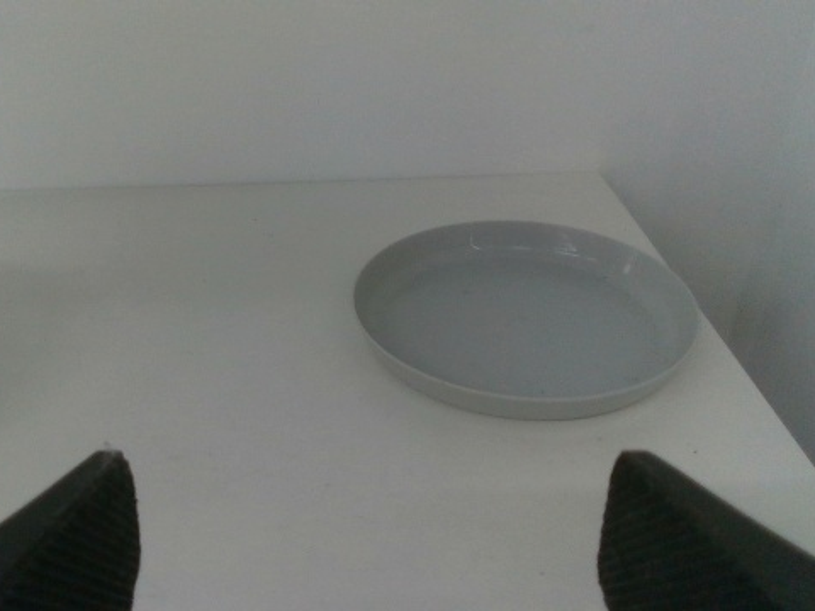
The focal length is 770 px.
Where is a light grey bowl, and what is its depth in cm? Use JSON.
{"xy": [530, 321], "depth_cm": 43.3}
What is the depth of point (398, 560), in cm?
30.3
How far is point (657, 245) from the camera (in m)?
0.65
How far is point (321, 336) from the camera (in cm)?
43.4
